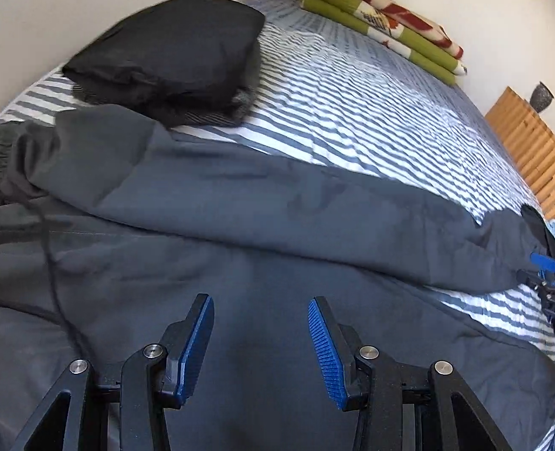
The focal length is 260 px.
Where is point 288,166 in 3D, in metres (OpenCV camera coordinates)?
(0.010, -0.055, 0.242)

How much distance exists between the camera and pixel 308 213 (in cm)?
21.9

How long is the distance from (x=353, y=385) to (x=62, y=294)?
0.18 metres

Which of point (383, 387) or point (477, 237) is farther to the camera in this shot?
point (477, 237)

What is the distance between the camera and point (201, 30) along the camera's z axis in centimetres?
27.0

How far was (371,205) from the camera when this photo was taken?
0.818 feet

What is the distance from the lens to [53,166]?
0.558ft

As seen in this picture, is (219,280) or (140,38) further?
(140,38)

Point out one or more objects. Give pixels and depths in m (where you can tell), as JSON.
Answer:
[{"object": "folded green blanket", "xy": [382, 23]}, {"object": "striped bedspread", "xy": [345, 83]}, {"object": "folded black garment", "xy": [171, 53], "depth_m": 0.237}, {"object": "dark grey pants", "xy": [260, 214], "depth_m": 0.205}]

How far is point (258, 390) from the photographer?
0.13 metres

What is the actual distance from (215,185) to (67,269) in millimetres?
134

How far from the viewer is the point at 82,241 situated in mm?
151

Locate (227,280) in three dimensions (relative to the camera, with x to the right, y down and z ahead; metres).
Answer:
(-0.033, 0.036, 0.171)

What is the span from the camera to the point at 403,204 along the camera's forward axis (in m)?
0.27

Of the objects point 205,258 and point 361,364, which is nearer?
point 361,364

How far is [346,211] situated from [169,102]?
0.670 feet

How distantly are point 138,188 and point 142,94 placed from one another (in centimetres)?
11.5

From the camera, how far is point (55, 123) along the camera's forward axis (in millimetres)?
192
